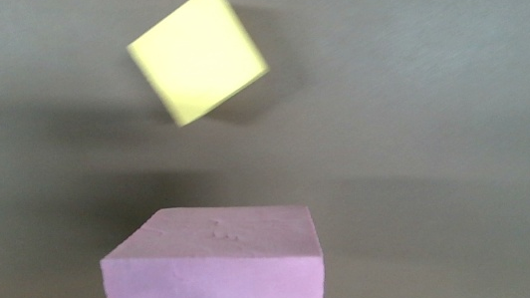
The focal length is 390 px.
Q: Pulled directly away from the camera, would the pink block at pixel (213, 290) lead the way ahead of the yellow block at pixel (198, 58)?
A: no
Q: If you slide a card upward over the picture from the bottom, which of the yellow block at pixel (198, 58) or the pink block at pixel (213, 290) disappears sooner?
A: the pink block
Q: Adding atmospheric haze in post, where far objects fade toward gray, which of the yellow block at pixel (198, 58) or the pink block at pixel (213, 290) would keep more of its original color?
A: the pink block
